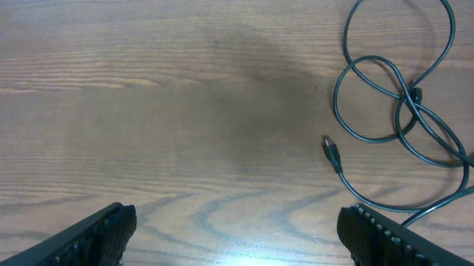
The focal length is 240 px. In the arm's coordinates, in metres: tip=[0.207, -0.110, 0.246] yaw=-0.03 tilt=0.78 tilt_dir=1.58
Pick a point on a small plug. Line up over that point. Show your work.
Small plug: pixel (331, 151)
Where the gripper would land: (243, 214)
Offset right in the picture ≈ 0.127 m
Offset up in the picture ≈ 0.089 m
Picture right, in the arm's axes = (cos(yaw), sin(yaw)) = (cos(-0.03), sin(-0.03)) = (1.000, -0.030)
Picture up, in the arm's axes = (-sin(yaw), cos(yaw)) = (0.030, 1.000)
Move = offset right × picture right + offset up × picture up = 0.127 × (1.000, -0.030) + 0.089 × (0.030, 1.000) = (0.130, 0.085) m
Goal = tip + move = (0.207, -0.110) + (0.130, 0.085) = (0.337, -0.025) m
Length of the move = √(0.130² + 0.085²) = 0.155 m
Lined up before moving (within 0.02 m)? 0.155 ≥ 0.02, so no
